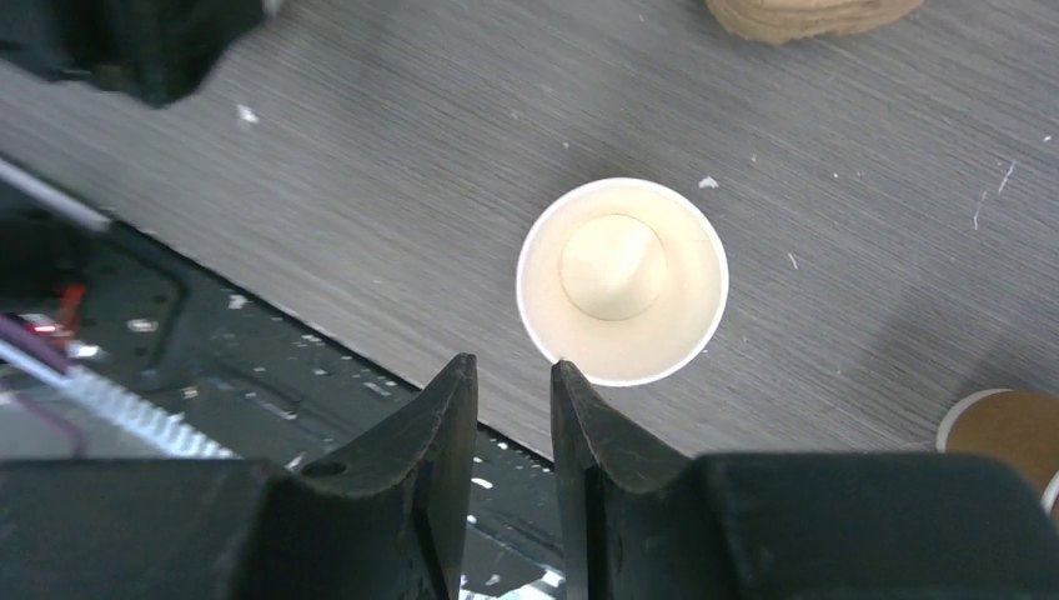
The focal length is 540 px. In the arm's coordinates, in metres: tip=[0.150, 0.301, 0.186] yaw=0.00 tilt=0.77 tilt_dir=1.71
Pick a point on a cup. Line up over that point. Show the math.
Cup: at (623, 263)
Spot straight below the gripper: (543, 323)
Error right in the picture ≈ 0.039 m
Error up in the picture ≈ 0.024 m
Picture right, in the arm's axes = (cos(yaw), sin(yaw)) = (cos(0.00), sin(0.00)) = (1.000, 0.000)
Picture up, in the arm's axes = (-sin(yaw), cos(yaw)) = (0.000, 1.000)
Move = error right * picture right + error up * picture up = 0.039 * (1.000, 0.000) + 0.024 * (0.000, 1.000) = (0.039, 0.024) m
Target = tip + move = (0.150, 0.301) + (0.039, 0.024) = (0.189, 0.325) m
Distance to move = sqrt(0.039^2 + 0.024^2) = 0.046 m
Lined up before moving (within 0.02 m)? 0.046 >= 0.02, so no
